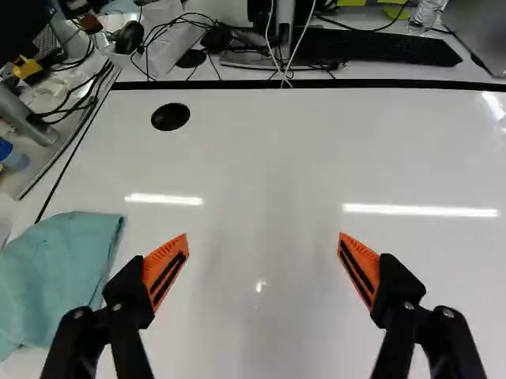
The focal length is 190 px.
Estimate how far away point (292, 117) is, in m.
0.421
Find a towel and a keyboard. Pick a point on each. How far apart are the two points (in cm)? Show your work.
Towel: pixel (55, 268), depth ≈ 26.2 cm
Keyboard: pixel (322, 45), depth ≈ 48.8 cm
Gap across the image ≈ 67.7 cm
Depth gap = 48.8 − 26.2 = 22.6 cm
Straight-line distance = √(gap across the image² + depth gap²) = √(67.7² + 22.6²) = 71.4 cm
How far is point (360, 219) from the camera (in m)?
0.317
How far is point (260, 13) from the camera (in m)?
0.491
